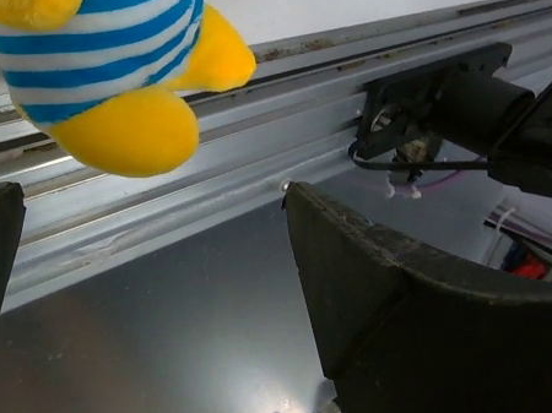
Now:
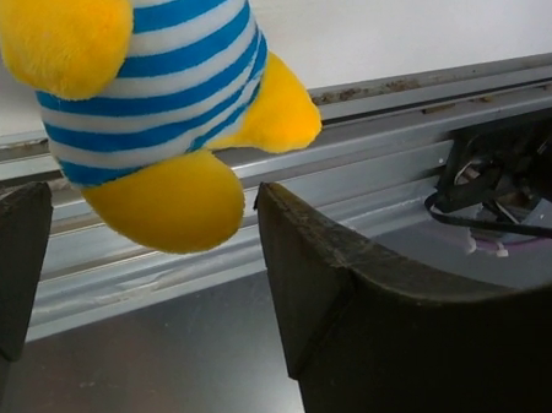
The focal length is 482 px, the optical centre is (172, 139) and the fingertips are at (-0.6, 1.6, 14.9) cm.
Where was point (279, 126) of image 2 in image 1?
[220, 65]
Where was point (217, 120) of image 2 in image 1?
[166, 60]
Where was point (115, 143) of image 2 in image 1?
[79, 78]
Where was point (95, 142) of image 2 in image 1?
[59, 79]
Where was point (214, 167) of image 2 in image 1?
[169, 98]
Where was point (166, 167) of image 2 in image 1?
[126, 98]
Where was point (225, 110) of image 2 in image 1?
[172, 50]
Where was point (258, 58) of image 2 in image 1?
[196, 3]
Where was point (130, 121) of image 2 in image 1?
[92, 56]
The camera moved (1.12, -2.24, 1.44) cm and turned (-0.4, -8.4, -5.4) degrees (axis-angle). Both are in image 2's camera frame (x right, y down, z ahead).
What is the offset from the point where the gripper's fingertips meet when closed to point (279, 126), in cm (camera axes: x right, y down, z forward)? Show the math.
Match in image 1: (220, 65)
Lens distortion: small
Without the rotation = (220, 65) rotated by (0.4, 8.4, 5.4) degrees = (300, 68)
Disparity in y = 68 - 126 = -58 px
Pixels from centre = 68 - 139 = -71 px
Depth = (focal length · move down - pixels from centre · move ahead) / disparity = (482 · (-2.24) - (-71) · 1.44) / (-58) = (-1079.68 - (-102.24)) / (-58) = -977.44 / (-58) = 16.9 cm
Right of the camera = (x - centre x) · depth / focal length = (279 - 172) · 16.9 / 482 = 3.8 cm
Down from the camera = (y - centre y) · depth / focal length = (126 - 139) · 16.9 / 482 = -0.5 cm
Offset = (right, down, depth) - fingertips = (3.8, -0.5, 16.9) - (-0.6, 1.6, 14.9) = (4.4, -2.1, 2.0) cm
If I closed now, would that point be between the fingertips? no
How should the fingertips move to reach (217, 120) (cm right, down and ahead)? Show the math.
Match in image 1: (166, 60)
Lens distortion: small
Without the rotation = (166, 60) rotated by (0.4, 8.4, 5.4) degrees = (245, 59)
Disparity in y = 59 - 120 = -61 px
Pixels from centre = 59 - 139 = -80 px
Depth = (focal length · move down - pixels from centre · move ahead) / disparity = (482 · (-2.24) - (-80) · 1.44) / (-61) = (-1079.68 - (-115.2)) / (-61) = -964.48 / (-61) = 15.8 cm
Right of the camera = (x - centre x) · depth / focal length = (217 - 172) · 15.8 / 482 = 1.5 cm
Down from the camera = (y - centre y) · depth / focal length = (120 - 139) · 15.8 / 482 = -0.6 cm
Offset = (right, down, depth) - fingertips = (1.5, -0.6, 15.8) - (-0.6, 1.6, 14.9) = (2.1, -2.2, 0.9) cm
If I closed now, would that point be between the fingertips? no
